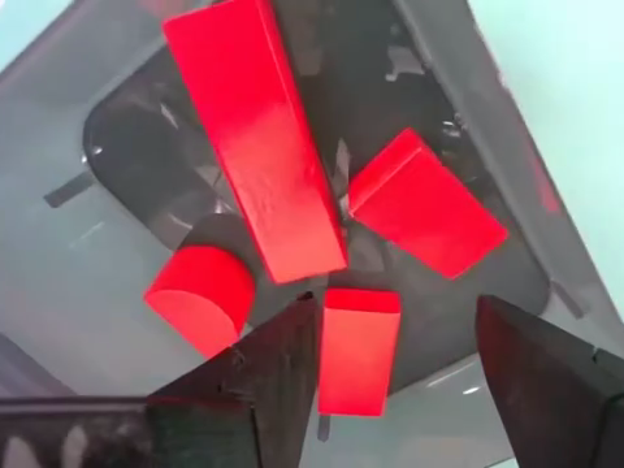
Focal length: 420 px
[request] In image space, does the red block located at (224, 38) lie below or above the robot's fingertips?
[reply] Above.
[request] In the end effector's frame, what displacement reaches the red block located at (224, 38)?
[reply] 2.0 inches to the left; 2.7 inches up; 1.4 inches forward.
